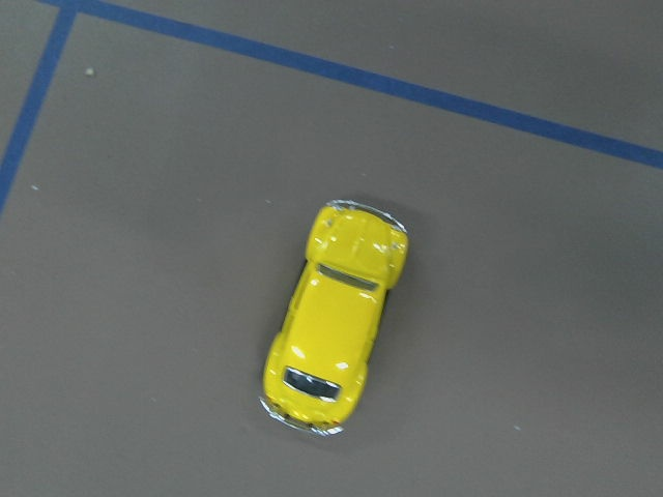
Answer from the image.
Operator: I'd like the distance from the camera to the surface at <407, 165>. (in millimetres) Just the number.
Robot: 266
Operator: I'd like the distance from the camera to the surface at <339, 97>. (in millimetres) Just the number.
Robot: 270
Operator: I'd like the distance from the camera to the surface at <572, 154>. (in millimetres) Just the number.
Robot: 269
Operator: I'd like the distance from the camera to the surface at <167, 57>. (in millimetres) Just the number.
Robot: 270
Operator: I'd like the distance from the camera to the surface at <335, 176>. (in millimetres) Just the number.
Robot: 264
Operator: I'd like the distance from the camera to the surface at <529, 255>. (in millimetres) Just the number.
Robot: 261
